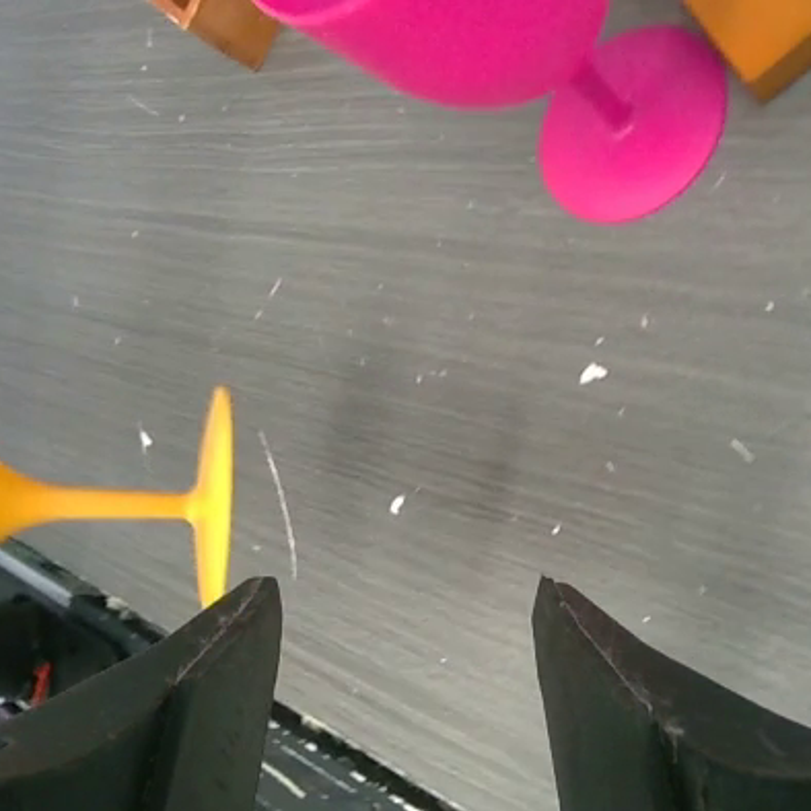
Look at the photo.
(1) Is the stem at pixel 618,114 on the gripper's right or left side? Return JSON.
Solution: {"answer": "right"}
(2) In the direction the fingers point, how far is the stem at pixel 618,114 ahead of the jaws in inches? Return JSON.
Solution: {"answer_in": 9}
